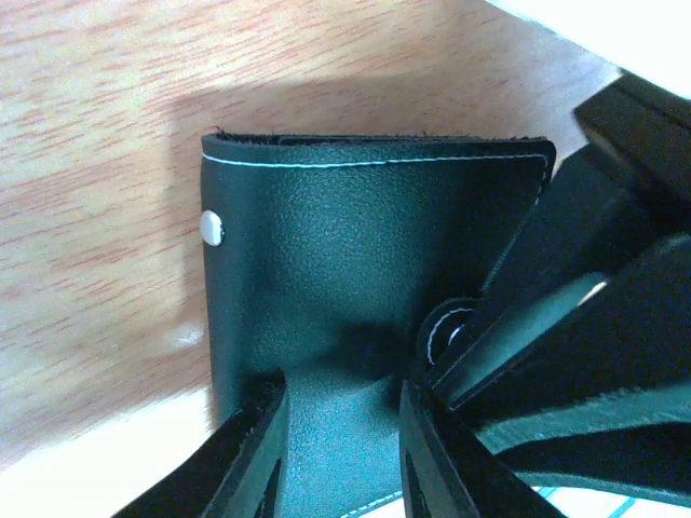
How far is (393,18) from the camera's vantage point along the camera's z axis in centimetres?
8.8

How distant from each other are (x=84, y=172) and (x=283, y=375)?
5.6 centimetres

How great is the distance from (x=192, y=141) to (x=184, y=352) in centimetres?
4.6

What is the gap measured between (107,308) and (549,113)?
122 millimetres

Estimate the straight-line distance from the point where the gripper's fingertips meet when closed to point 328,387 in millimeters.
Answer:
7

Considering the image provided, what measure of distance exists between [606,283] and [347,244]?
0.151 feet

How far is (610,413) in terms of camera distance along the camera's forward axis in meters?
0.06

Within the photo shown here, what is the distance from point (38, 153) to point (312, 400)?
0.07 metres

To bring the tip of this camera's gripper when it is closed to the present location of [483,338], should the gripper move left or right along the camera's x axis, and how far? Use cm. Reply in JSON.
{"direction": "right", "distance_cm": 2.9}

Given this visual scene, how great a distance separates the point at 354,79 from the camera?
89mm

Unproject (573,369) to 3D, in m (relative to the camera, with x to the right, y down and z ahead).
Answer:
(0.037, 0.018, 0.067)

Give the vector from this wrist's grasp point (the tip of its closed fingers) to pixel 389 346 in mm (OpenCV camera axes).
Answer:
(11, -12, 8)

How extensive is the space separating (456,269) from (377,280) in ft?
0.07

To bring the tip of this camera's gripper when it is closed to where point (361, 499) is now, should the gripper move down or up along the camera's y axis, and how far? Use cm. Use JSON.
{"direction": "down", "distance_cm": 3.7}

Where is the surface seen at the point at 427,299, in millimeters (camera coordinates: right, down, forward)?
(21, 11, 102)

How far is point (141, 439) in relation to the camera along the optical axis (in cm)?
9.8

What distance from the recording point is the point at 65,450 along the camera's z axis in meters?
0.09

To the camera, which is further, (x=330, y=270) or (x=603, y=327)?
(x=330, y=270)

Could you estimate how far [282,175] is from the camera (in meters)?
0.07

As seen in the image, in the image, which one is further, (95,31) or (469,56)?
(469,56)

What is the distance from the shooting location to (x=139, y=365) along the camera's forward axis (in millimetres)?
91

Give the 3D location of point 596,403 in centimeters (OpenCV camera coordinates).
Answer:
(3.8, 2.2, 6.3)

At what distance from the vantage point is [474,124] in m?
0.11

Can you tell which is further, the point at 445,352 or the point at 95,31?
the point at 445,352

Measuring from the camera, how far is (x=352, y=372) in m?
0.10
